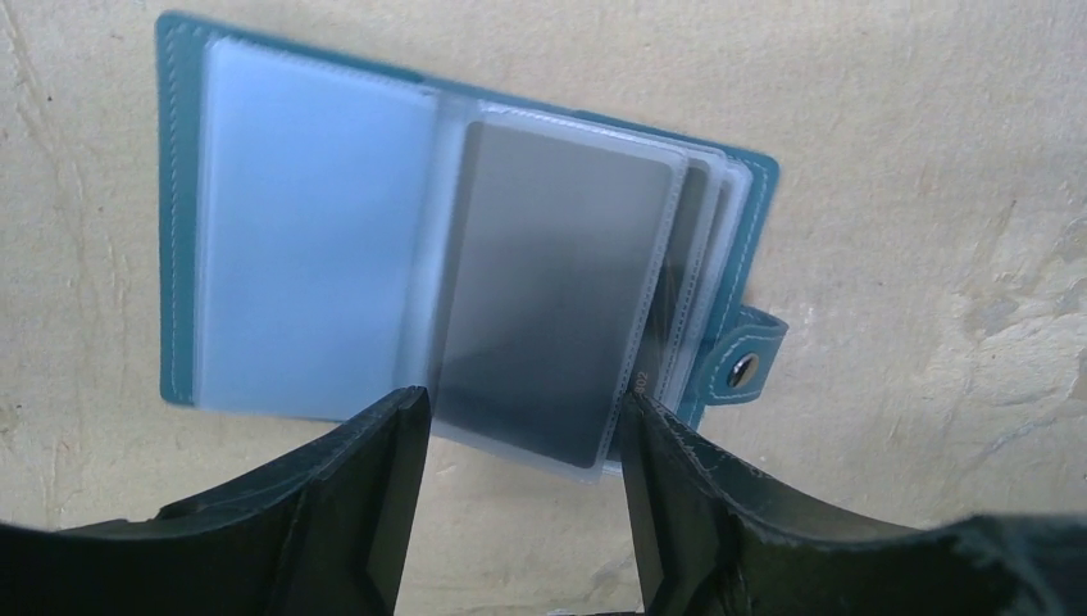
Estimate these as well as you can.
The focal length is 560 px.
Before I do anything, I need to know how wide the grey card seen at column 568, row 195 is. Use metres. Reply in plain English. To grasp the grey card seen at column 568, row 195, the gripper must open about 0.056 m.
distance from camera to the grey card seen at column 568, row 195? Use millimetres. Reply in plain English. Relative to the camera, the grey card seen at column 568, row 195 sits at a depth of 145 mm.
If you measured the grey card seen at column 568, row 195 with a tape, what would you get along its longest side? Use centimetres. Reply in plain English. End to end, the grey card seen at column 568, row 195 spans about 9.3 cm.
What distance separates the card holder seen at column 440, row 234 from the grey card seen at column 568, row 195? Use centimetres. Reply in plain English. distance from the card holder seen at column 440, row 234 to the grey card seen at column 568, row 195 is roughly 3.7 cm
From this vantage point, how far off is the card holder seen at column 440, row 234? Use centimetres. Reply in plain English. In camera coordinates, the card holder seen at column 440, row 234 has a depth of 15.4 cm.
